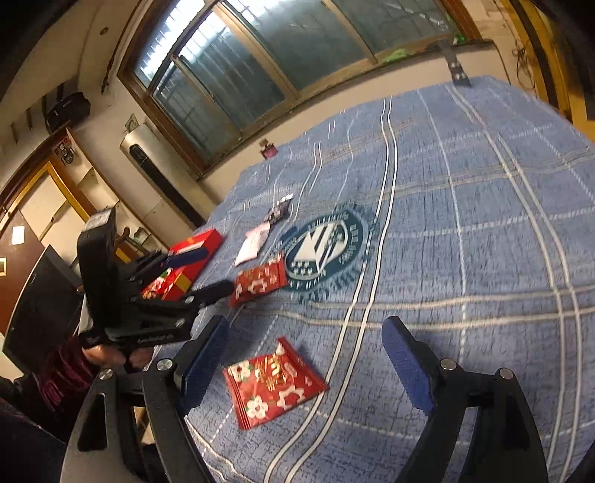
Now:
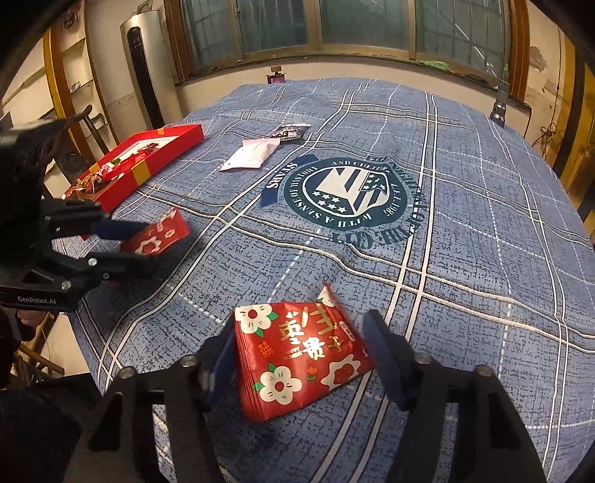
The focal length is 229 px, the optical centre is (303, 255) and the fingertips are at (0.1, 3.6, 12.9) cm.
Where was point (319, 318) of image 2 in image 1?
[273, 364]
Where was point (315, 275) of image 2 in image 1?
[285, 333]
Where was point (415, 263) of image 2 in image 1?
[363, 298]
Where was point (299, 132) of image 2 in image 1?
[283, 209]
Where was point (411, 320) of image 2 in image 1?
[355, 351]
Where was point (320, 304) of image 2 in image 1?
[275, 354]
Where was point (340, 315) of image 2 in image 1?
[289, 358]
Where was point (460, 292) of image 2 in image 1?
[406, 311]
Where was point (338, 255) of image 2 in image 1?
[301, 314]
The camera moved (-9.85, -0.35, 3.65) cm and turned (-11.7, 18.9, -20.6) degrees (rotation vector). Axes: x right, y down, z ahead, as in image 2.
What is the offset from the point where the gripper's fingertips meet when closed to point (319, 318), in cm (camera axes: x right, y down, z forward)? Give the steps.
In image 1: (273, 364)
Lens distortion: small
Corrected for the turn = (273, 364) rotated by (11.7, -18.9, 20.6) degrees = (164, 290)
Disparity in x = 164 - 319 = -155 px
Pixels from centre = 164 - 303 = -139 px
Depth = (focal length · move right - pixels from centre · move ahead) / disparity = (229 · (-9.85) - (-139) · 3.65) / (-155) = (-2255.65 - (-507.35)) / (-155) = -1748.3 / (-155) = 11.3 cm
Right of the camera = (x - centre x) · depth / focal length = (319 - 303) · 11.3 / 229 = 0.8 cm
Down from the camera = (y - centre y) · depth / focal length = (318 - 255) · 11.3 / 229 = 3.1 cm
From the fingertips = (right, down, depth) - fingertips = (0.8, 3.1, 11.3) - (0.1, 3.6, 12.9) = (0.7, -0.5, -1.6) cm
Is that point where the fingertips would close? yes
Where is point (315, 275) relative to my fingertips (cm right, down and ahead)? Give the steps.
In image 1: (285, 333)
Lens distortion: small
Corrected for the turn = (285, 333) rotated by (11.7, -18.9, 20.6) degrees = (188, 263)
Disparity in x = 188 - 315 = -127 px
Pixels from centre = 188 - 303 = -115 px
Depth = (focal length · move right - pixels from centre · move ahead) / disparity = (229 · (-9.85) - (-115) · 3.65) / (-127) = (-2255.65 - (-419.75)) / (-127) = -1835.9 / (-127) = 14.5 cm
Right of the camera = (x - centre x) · depth / focal length = (315 - 303) · 14.5 / 229 = 0.8 cm
Down from the camera = (y - centre y) · depth / focal length = (275 - 255) · 14.5 / 229 = 1.3 cm
From the fingertips = (right, down, depth) - fingertips = (0.8, 1.3, 14.5) - (0.1, 3.6, 12.9) = (0.7, -2.3, 1.6) cm
Is that point where the fingertips would close? no
